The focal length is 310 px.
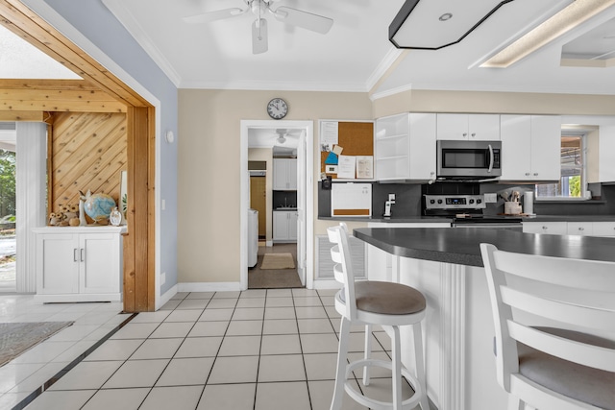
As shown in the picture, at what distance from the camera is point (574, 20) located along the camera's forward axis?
2260mm

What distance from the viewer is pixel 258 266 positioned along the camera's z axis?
16.3 feet

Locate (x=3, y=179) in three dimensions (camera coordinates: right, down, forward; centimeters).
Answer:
(-372, -32, 376)

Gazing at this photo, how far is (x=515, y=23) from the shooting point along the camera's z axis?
221 cm

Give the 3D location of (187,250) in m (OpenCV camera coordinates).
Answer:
(-1.42, 0.54, 3.65)

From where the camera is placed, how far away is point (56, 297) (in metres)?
3.21

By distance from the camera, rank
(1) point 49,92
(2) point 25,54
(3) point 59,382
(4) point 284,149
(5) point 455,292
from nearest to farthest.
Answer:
(5) point 455,292 → (3) point 59,382 → (2) point 25,54 → (1) point 49,92 → (4) point 284,149

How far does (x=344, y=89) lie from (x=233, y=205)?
196 cm

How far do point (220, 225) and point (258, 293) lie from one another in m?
0.92

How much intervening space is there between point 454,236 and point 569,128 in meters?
3.53

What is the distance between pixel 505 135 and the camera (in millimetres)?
3590

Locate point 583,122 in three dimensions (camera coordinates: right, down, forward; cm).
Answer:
(329, -98, 367)

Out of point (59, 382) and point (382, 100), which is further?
point (382, 100)

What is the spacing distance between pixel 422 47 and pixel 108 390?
3.19 meters

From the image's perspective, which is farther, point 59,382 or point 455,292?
point 59,382

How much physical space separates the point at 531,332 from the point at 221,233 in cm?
335

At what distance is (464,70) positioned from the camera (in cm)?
313

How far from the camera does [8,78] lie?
3.34 m

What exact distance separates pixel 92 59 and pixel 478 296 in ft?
8.55

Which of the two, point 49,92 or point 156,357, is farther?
point 49,92

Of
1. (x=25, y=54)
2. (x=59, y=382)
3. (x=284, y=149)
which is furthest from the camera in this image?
(x=284, y=149)

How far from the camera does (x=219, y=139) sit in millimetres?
3686

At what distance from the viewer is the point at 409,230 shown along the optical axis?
72.3 inches
